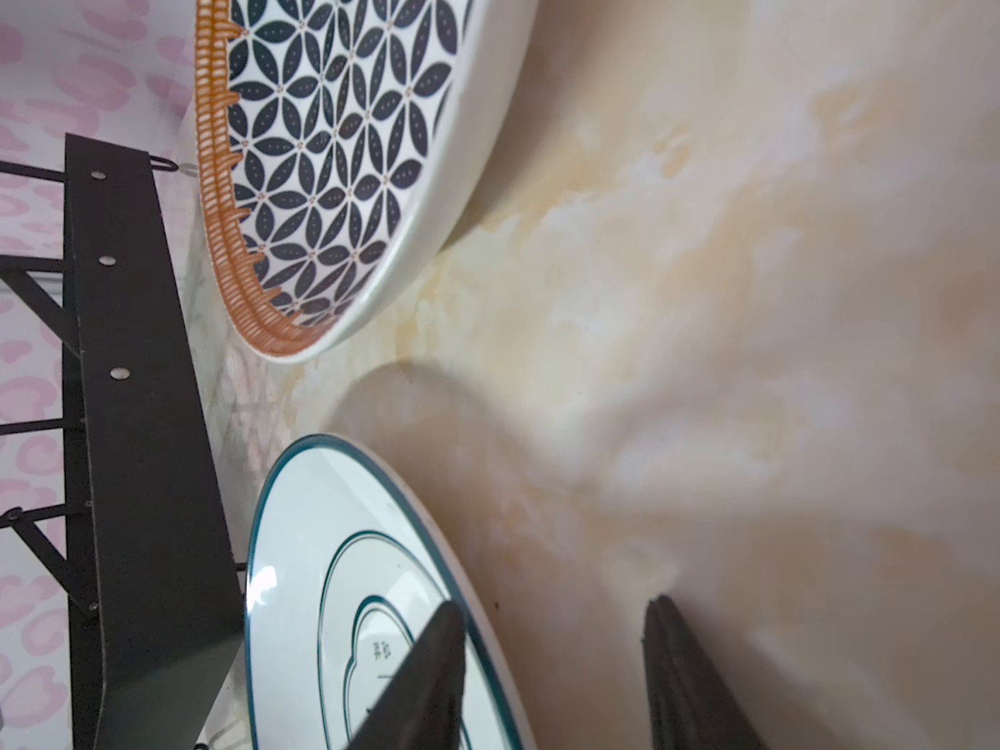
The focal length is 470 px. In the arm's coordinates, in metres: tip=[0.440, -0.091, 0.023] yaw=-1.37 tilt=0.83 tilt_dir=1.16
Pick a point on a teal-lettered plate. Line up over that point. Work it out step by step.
Teal-lettered plate: at (352, 568)
Where the gripper would land: (614, 589)
Gap right in the picture: about -0.115 m
Gap up in the picture: about -0.027 m (as if seen from straight overhead; perspective puts the point's pixel above the landing spot)
Picture right, in the arm's axes = (cos(yaw), sin(yaw)) = (cos(-1.37), sin(-1.37)) = (0.199, -0.980)
Picture up, in the arm's axes = (-sin(yaw), cos(yaw)) = (0.980, 0.199)
Move = gap right * picture right + gap up * picture up = -0.115 * (0.199, -0.980) + (-0.027) * (0.980, 0.199) = (-0.049, 0.107) m
Goal = tip + move = (0.440, -0.091) + (-0.049, 0.107) = (0.391, 0.016) m
Length of the move = sqrt((-0.049)^2 + 0.107^2) = 0.118 m
Lined up already (within 0.02 m)? 0.118 >= 0.02, so no
